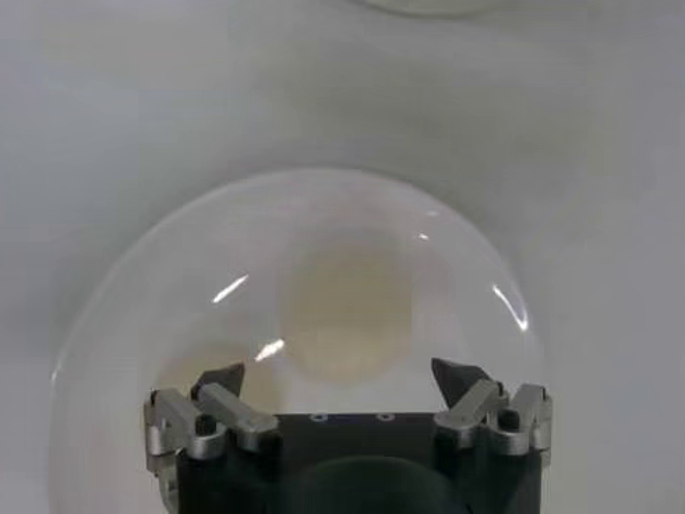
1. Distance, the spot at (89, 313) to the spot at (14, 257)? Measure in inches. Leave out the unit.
2.1
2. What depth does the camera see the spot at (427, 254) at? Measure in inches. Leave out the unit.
12.0
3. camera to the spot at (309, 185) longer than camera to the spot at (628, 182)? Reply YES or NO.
NO
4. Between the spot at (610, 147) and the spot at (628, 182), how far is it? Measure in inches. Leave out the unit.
1.2
